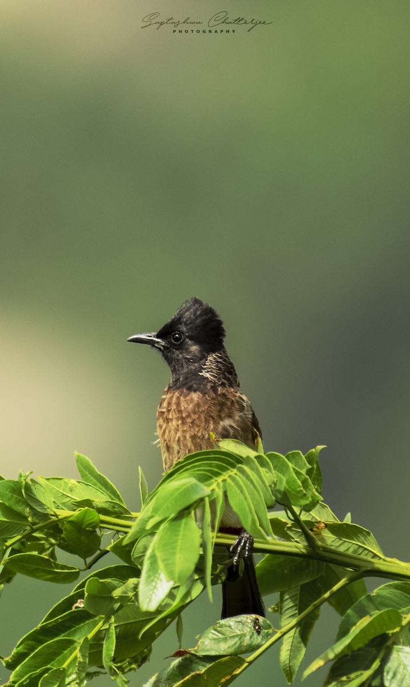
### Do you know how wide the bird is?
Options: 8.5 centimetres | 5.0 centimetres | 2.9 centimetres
5.0 centimetres

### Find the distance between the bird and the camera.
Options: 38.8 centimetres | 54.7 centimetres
54.7 centimetres

